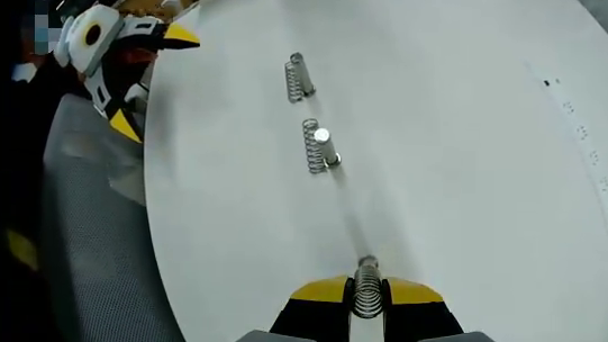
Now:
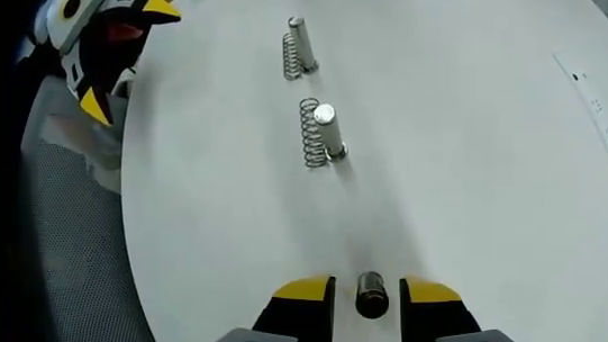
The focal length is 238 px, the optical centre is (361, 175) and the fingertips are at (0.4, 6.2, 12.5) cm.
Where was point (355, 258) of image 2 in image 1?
[352, 250]
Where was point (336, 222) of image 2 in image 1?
[335, 217]
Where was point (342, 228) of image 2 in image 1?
[339, 223]
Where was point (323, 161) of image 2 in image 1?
[322, 168]
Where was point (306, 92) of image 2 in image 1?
[307, 113]
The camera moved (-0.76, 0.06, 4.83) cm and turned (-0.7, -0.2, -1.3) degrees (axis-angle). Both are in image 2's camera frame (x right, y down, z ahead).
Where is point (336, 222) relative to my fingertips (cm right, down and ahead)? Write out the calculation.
Match in image 1: (335, 217)
Lens distortion: too large to triangulate
Depth ≈ 16.3 cm
Right of the camera = (x − centre x) × depth / focal length = (336 − 361) × 16.3 / 238 = -1.7 cm
Down from the camera = (y − centre y) × depth / focal length = (222 − 175) × 16.3 / 238 = 3.2 cm
From the fingertips = (right, down, depth) − fingertips = (-1.7, 3.2, 16.3) − (0.4, 6.2, 12.5) = (-2.1, -3.0, 3.8) cm
Between the fingers? no
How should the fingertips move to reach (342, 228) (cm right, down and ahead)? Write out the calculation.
Match in image 1: (339, 223)
Lens distortion: small
With the camera's turn undone = (339, 223) rotated by (0.7, 0.2, 1.3) degrees = (339, 219)
Shift in y = 219 − 228 = -9 px, too small to triangulate
Depth ≈ 16.1 cm
Right of the camera = (x − centre x) × depth / focal length = (342 − 361) × 16.1 / 238 = -1.3 cm
Down from the camera = (y − centre y) × depth / focal length = (228 − 175) × 16.1 / 238 = 3.6 cm
From the fingertips = (right, down, depth) − fingertips = (-1.3, 3.6, 16.1) − (0.4, 6.2, 12.5) = (-1.7, -2.6, 3.6) cm
Between the fingers? no
